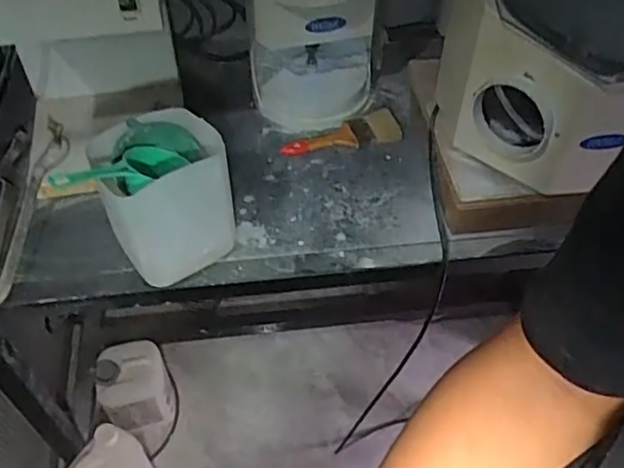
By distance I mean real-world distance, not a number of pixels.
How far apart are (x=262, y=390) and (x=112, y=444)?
16.49 inches

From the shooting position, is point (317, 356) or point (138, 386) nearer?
point (138, 386)

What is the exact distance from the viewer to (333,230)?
87.6 centimetres

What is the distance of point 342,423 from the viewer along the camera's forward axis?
1.44m

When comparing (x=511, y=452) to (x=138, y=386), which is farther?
(x=138, y=386)

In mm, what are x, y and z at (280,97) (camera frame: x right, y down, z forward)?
(-52, -224, 1003)

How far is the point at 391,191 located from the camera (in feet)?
3.04

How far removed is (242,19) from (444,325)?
0.83 metres

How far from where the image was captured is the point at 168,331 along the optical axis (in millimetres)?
1334

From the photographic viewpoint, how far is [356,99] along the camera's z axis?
1015mm

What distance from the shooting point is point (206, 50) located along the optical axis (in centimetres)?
114.7

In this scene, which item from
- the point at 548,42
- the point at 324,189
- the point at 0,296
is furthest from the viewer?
the point at 324,189

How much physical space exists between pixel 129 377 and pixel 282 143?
628 millimetres

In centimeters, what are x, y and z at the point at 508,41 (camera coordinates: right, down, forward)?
(23.0, -22.5, 71.3)

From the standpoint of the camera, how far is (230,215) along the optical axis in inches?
30.58

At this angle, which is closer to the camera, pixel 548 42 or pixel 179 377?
pixel 548 42

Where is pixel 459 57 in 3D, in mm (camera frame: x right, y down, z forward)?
(209, -252, 867)

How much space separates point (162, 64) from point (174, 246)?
14.45 inches

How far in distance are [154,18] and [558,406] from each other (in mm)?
621

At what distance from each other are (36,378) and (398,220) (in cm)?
63.1

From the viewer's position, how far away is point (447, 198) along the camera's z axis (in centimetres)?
85.4

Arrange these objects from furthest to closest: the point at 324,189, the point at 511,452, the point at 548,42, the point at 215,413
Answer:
the point at 215,413 > the point at 324,189 > the point at 548,42 > the point at 511,452

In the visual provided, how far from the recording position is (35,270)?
830 millimetres
